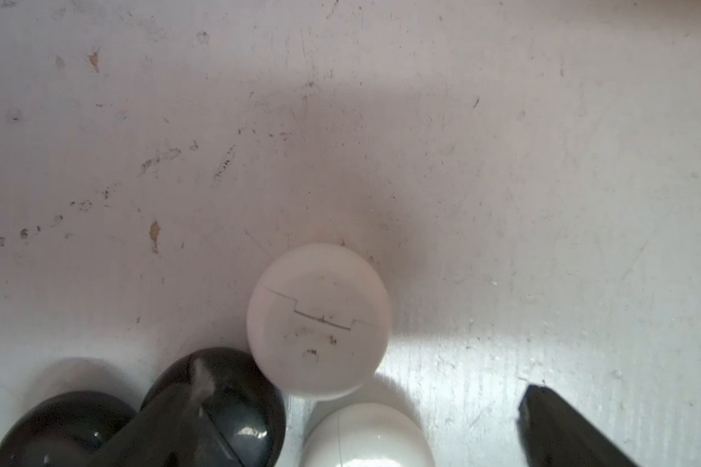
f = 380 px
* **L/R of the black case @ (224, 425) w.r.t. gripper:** left
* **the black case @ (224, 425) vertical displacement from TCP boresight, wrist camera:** down 31 mm
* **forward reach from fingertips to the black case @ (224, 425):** 16 mm
